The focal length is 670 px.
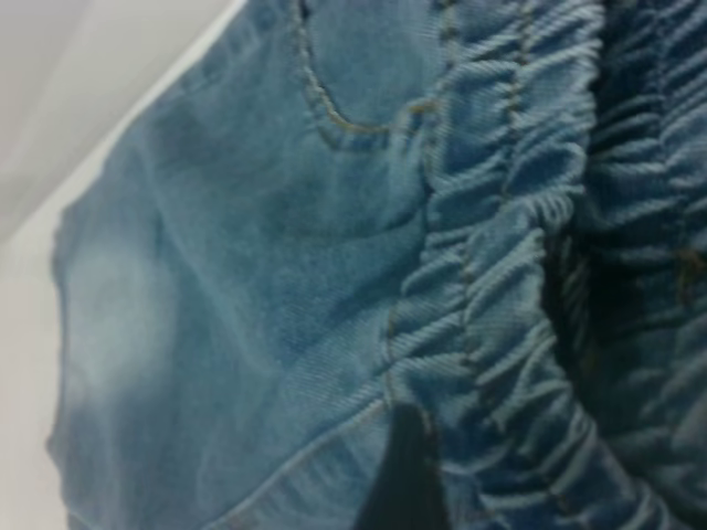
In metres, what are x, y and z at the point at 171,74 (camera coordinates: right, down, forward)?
(-0.119, -0.133, 0.456)

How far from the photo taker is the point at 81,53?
52.0 centimetres

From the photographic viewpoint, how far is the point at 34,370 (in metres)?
0.66

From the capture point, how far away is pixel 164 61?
18.32 inches

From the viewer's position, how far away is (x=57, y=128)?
0.64 metres

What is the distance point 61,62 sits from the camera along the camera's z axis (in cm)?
53.1

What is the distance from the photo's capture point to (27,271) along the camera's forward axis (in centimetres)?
70.5

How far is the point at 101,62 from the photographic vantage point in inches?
20.95

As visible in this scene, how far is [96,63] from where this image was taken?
53.4cm

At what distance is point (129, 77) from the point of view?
524 mm
